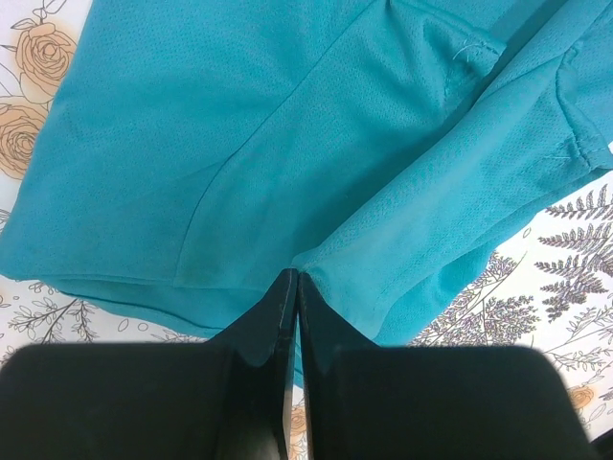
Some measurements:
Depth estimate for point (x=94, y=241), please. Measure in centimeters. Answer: About 18.6cm.
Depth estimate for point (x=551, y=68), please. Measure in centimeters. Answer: About 15.9cm.
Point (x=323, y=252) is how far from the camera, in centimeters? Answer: About 15.0cm.
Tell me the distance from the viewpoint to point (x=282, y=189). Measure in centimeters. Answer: About 18.3cm.
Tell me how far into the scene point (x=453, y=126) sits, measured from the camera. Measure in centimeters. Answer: About 17.0cm.
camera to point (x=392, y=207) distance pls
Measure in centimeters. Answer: About 15.6cm.
